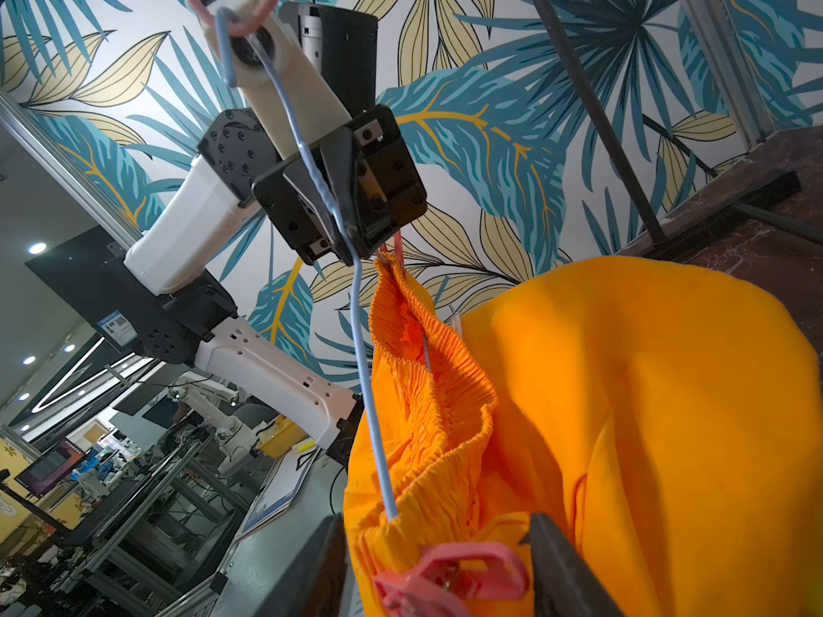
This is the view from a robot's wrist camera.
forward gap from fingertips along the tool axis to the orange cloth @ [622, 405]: 9.3 cm
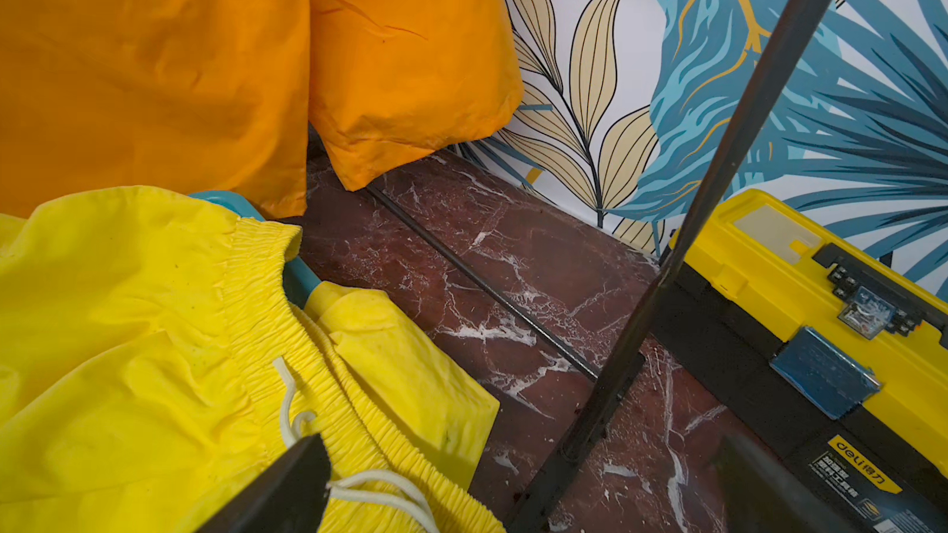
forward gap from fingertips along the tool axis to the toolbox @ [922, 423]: 15.7 cm
